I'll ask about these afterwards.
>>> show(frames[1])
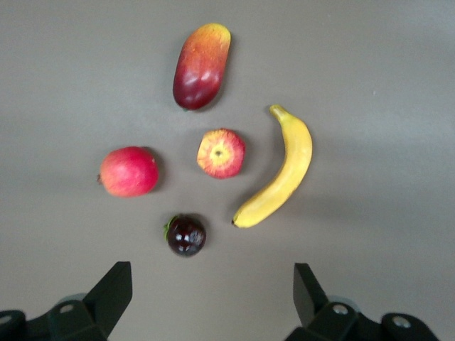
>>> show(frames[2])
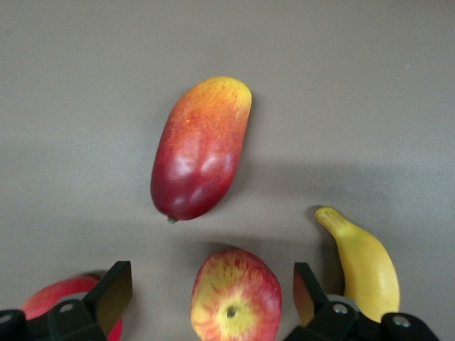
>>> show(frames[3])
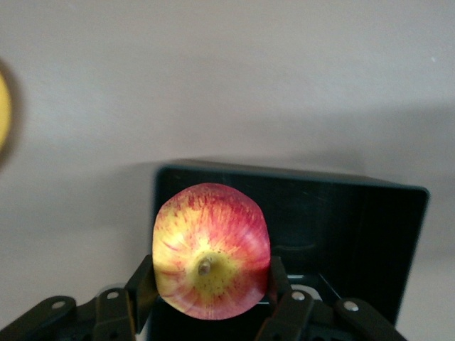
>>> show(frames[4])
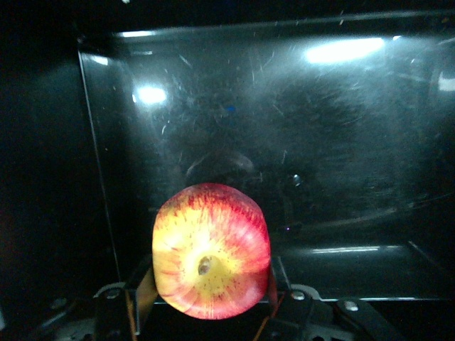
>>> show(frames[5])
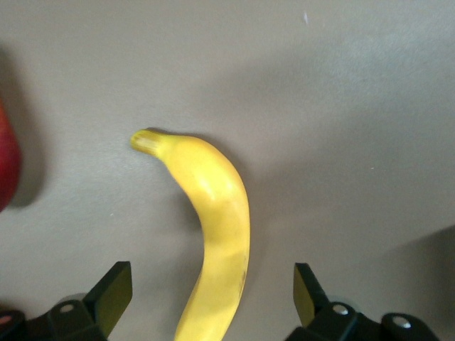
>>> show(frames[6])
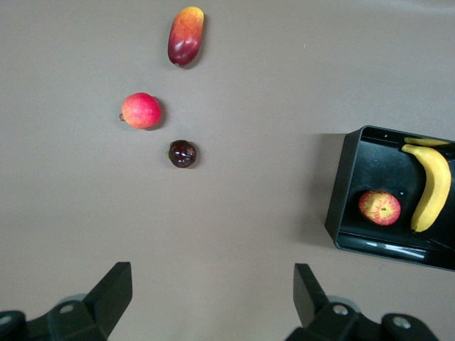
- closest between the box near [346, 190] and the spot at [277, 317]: box near [346, 190]
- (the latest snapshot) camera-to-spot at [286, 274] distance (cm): 64.5
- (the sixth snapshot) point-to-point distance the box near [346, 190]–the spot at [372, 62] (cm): 28.9
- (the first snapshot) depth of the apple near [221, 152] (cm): 36.7
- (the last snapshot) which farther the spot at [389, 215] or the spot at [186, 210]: spot at [186, 210]
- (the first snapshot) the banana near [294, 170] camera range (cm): 38.8
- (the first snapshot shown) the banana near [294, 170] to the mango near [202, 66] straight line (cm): 18.8
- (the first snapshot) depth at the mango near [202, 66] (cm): 35.9
